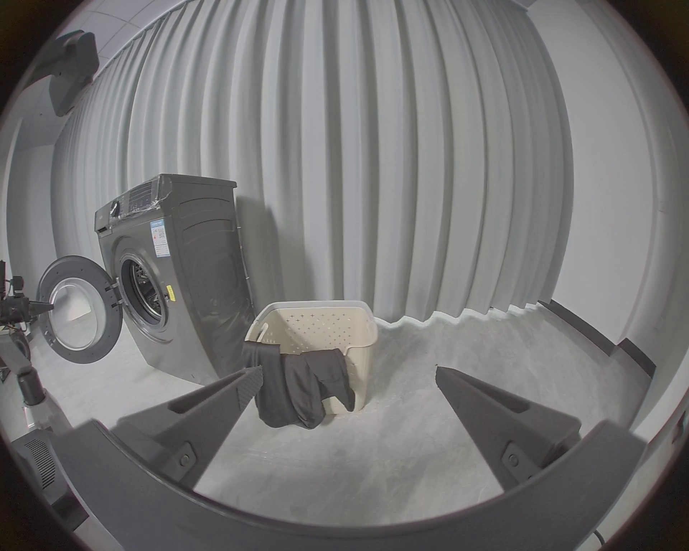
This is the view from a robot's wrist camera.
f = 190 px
What's the z-distance of the dark garment from the camera (cm)? Round it.
46

Estimate the distance between the camera and the spot at pixel (290,375). Measure in cm. Round it.
45

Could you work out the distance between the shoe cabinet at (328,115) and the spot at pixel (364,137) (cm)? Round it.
no shoe cabinet in view

What's the straight distance from the spot at pixel (258,311) over to the spot at pixel (225,370) (cm)? Round it.
45

